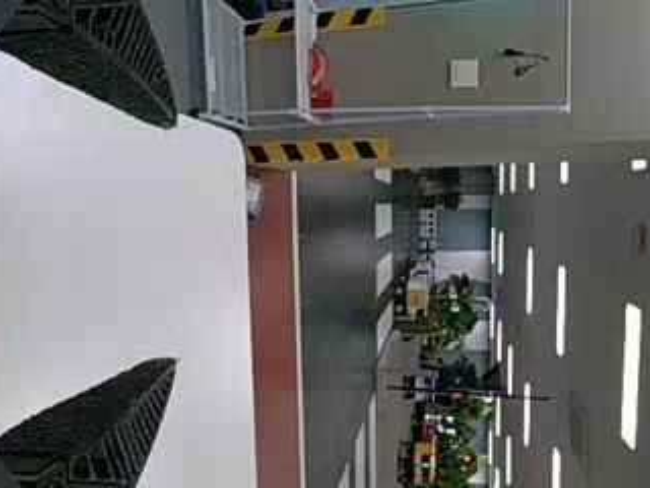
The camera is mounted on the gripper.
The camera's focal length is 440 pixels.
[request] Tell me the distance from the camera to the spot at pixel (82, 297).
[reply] 0.41 metres.
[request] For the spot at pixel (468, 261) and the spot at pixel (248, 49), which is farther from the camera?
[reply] The spot at pixel (468, 261).
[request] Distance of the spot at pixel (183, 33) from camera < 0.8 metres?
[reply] Nope.
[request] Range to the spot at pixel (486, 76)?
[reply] 1.99 metres.
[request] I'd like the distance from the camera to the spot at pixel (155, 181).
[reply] 0.49 metres.
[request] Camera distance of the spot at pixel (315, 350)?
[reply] 3.79 metres.
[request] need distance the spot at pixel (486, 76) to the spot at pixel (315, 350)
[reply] 2.61 metres.
